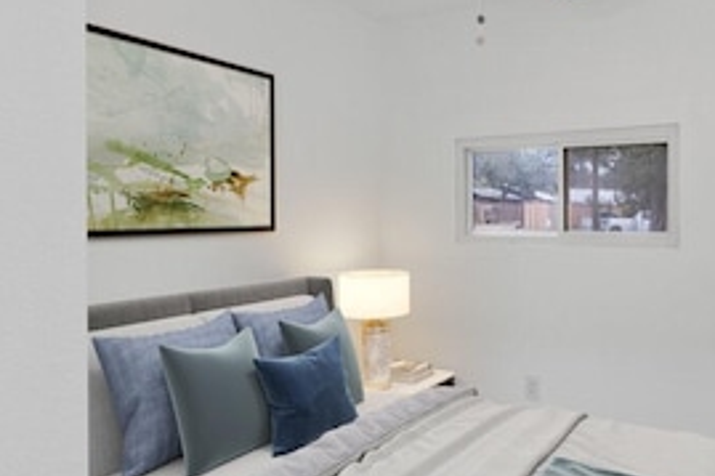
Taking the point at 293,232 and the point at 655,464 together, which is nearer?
the point at 655,464

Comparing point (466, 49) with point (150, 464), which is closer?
point (150, 464)

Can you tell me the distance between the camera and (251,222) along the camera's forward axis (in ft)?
10.1

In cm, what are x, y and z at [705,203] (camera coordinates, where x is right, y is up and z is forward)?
(175, 17, 263)

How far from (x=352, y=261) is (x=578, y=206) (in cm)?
137

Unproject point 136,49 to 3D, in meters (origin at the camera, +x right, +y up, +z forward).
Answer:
(-0.80, 0.76, 2.66)

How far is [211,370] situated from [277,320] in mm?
526

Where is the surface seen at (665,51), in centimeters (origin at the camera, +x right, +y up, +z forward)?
(158, 95, 271)

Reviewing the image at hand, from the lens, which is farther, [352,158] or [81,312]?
[352,158]

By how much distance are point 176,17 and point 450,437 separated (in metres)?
2.07

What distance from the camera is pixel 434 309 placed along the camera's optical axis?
364 cm

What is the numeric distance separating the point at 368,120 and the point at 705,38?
6.54 ft

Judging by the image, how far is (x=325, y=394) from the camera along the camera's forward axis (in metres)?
2.30

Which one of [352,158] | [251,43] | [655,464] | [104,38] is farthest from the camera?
[352,158]

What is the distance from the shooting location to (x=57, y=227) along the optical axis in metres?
0.67

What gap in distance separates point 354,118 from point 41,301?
10.2 feet

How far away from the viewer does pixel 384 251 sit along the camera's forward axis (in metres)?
3.86

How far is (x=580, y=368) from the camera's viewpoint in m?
3.09

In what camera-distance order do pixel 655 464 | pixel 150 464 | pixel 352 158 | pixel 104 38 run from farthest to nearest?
pixel 352 158, pixel 104 38, pixel 150 464, pixel 655 464

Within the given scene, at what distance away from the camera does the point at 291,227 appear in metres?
3.29

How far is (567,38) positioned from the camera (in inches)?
119

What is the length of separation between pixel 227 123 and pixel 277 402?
4.40ft

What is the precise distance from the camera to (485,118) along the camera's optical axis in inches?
133
